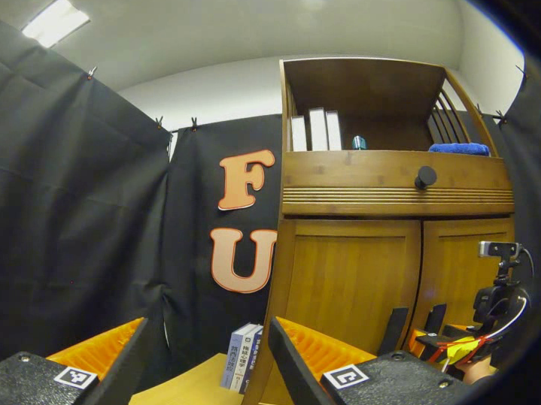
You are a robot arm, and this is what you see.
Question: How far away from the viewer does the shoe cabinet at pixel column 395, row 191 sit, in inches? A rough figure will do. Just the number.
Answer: 16

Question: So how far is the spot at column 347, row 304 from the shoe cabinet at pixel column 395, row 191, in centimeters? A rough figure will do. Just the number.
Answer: 24

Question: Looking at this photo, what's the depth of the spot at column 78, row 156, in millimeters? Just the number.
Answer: 668

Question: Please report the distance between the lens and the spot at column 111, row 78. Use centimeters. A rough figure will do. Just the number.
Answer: 202

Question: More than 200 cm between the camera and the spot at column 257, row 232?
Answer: No

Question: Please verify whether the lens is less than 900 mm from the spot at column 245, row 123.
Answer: No

